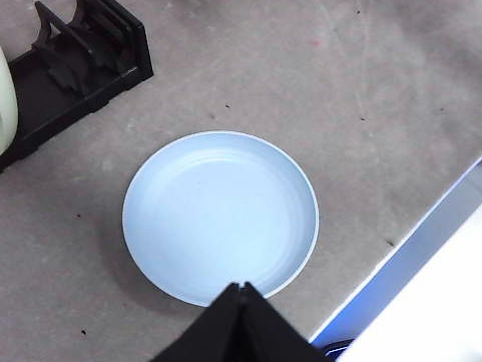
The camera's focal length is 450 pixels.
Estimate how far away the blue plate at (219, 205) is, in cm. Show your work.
Real size ≈ 19.8 cm
Edge pixels: (123, 231), (315, 202)
Apparent size = √((315 − 123)² + (231 − 202)²) = 194 px
Depth = focal length × real size ÷ apparent size = 450 × 19.8 ÷ 194 = 45.9 cm
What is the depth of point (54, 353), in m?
0.42
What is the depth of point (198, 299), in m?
0.43
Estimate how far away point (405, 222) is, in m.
0.49
